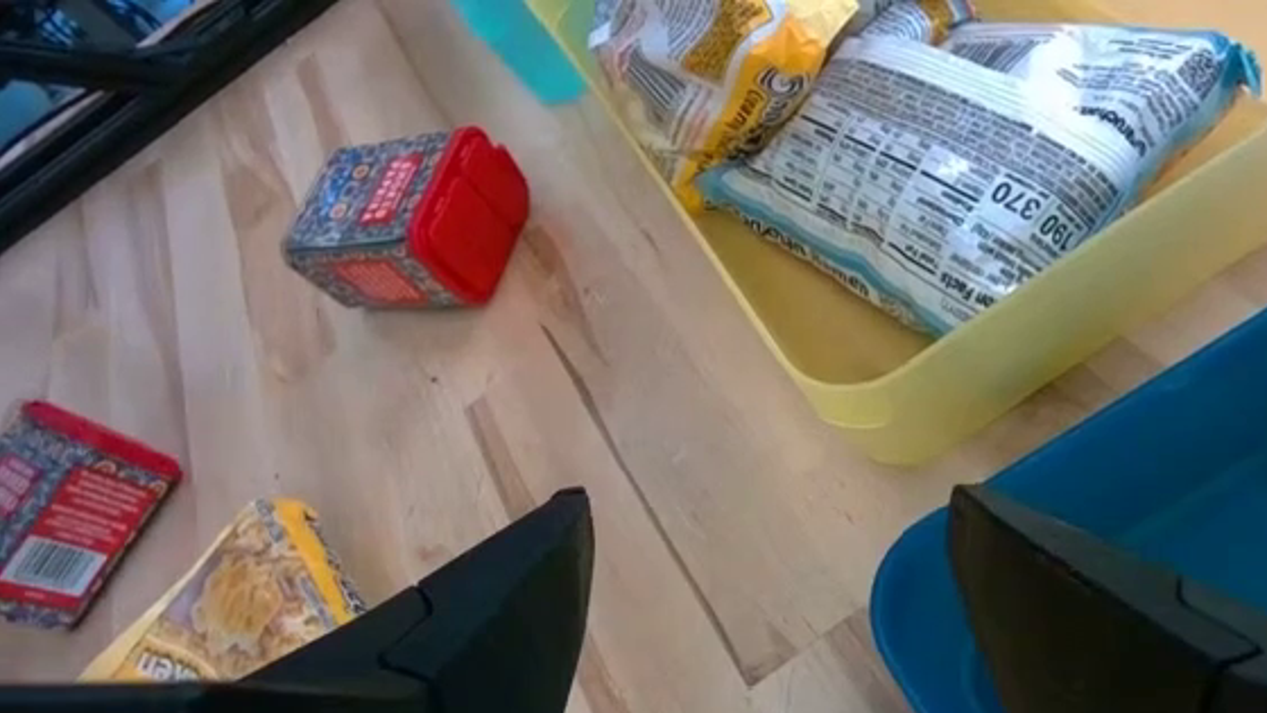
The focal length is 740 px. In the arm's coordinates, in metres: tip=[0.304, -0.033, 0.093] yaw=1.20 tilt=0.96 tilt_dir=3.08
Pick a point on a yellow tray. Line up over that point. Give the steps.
Yellow tray: at (906, 392)
Where the gripper would land: (852, 595)
Error right in the picture ≈ 0.013 m
Error up in the picture ≈ 0.046 m
Picture right, in the arm's axes = (cos(yaw), sin(yaw)) = (cos(1.20), sin(1.20)) = (0.362, 0.932)
Picture up, in the arm's axes = (-sin(yaw), cos(yaw)) = (-0.932, 0.362)
Move = error right · picture right + error up · picture up = 0.013 · (0.362, 0.932) + 0.046 · (-0.932, 0.362) = (-0.038, 0.029) m
Goal = tip + move = (0.304, -0.033) + (-0.038, 0.029) = (0.266, -0.004) m
Distance to move = √((-0.038)² + 0.029²) = 0.048 m
Lined up already (within 0.02 m)? 0.048 ≥ 0.02, so no
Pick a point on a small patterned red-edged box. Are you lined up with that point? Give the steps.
Small patterned red-edged box: at (84, 483)
Where the gripper would land: (852, 595)
Error right in the picture ≈ -0.320 m
Error up in the picture ≈ 0.084 m
Picture right, in the arm's axes = (cos(yaw), sin(yaw)) = (cos(1.20), sin(1.20)) = (0.362, 0.932)
Picture up, in the arm's axes = (-sin(yaw), cos(yaw)) = (-0.932, 0.362)
Move = error right · picture right + error up · picture up = -0.320 · (0.362, 0.932) + 0.084 · (-0.932, 0.362) = (-0.194, -0.268) m
Goal = tip + move = (0.304, -0.033) + (-0.194, -0.268) = (0.110, -0.301) m
Distance to move = √((-0.194)² + (-0.268)²) = 0.331 m
Lined up (within 0.02 m)? 0.331 ≥ 0.02, so no
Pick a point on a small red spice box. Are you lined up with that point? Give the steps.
Small red spice box: at (401, 238)
Where the gripper would land: (852, 595)
Error right in the picture ≈ -0.164 m
Error up in the picture ≈ 0.157 m
Picture right, in the arm's axes = (cos(yaw), sin(yaw)) = (cos(1.20), sin(1.20)) = (0.362, 0.932)
Picture up, in the arm's axes = (-sin(yaw), cos(yaw)) = (-0.932, 0.362)
Move = error right · picture right + error up · picture up = -0.164 · (0.362, 0.932) + 0.157 · (-0.932, 0.362) = (-0.206, -0.096) m
Goal = tip + move = (0.304, -0.033) + (-0.206, -0.096) = (0.098, -0.129) m
Distance to move = √((-0.206)² + (-0.096)²) = 0.227 m
Lined up (within 0.02 m)? 0.227 ≥ 0.02, so no
